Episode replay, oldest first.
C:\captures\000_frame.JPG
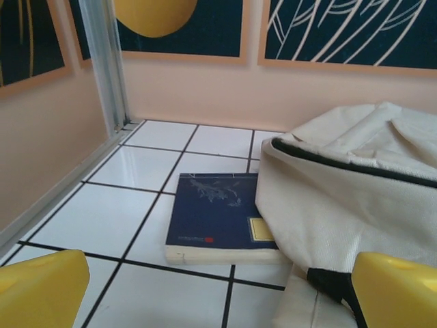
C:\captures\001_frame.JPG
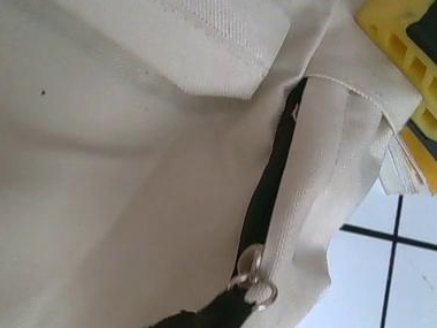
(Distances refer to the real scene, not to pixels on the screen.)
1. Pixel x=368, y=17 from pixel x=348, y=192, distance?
6.8 centimetres
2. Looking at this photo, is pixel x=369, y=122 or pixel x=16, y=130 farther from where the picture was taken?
Pixel x=369, y=122
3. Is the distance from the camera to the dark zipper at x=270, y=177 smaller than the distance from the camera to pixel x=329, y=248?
Yes
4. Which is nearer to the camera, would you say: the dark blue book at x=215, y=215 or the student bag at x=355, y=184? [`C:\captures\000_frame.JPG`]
The student bag
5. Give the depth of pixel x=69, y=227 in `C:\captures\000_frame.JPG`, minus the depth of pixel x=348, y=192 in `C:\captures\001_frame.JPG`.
10.0 centimetres
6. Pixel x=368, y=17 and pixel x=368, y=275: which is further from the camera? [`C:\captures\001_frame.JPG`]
Pixel x=368, y=275
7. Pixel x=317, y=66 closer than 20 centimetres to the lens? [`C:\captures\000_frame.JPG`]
No
